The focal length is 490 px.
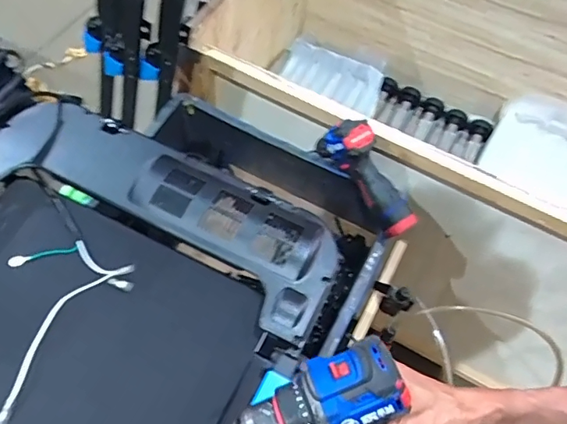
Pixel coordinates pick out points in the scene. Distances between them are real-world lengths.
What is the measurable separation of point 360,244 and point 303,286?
0.437m

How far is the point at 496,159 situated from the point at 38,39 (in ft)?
5.970

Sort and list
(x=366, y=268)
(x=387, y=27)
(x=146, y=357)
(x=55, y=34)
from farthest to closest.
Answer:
(x=55, y=34)
(x=387, y=27)
(x=366, y=268)
(x=146, y=357)

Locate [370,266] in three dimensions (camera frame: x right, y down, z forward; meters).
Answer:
(0.142, 0.089, 0.798)

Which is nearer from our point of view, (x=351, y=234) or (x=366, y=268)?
(x=366, y=268)

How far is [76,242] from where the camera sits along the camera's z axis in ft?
1.937

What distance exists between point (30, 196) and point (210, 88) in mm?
437

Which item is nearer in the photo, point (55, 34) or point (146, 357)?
point (146, 357)

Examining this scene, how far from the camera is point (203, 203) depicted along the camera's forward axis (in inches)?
24.09

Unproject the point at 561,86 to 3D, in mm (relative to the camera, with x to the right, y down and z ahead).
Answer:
(732, -332, 1301)

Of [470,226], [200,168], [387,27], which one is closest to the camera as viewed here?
[200,168]

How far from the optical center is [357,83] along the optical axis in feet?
4.707

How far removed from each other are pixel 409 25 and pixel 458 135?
0.333 m

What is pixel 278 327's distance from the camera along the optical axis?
549 mm

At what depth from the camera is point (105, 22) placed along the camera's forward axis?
838mm

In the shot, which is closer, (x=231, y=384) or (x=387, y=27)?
(x=231, y=384)

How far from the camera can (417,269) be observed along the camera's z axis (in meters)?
1.063

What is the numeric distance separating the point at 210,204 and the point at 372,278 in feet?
1.043

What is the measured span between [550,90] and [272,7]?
30.56 inches

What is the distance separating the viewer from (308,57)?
56.79 inches

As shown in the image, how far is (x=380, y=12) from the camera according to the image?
133.7cm

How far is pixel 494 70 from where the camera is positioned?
134.7 centimetres

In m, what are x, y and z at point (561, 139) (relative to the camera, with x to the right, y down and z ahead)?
(0.759, -0.197, 1.349)
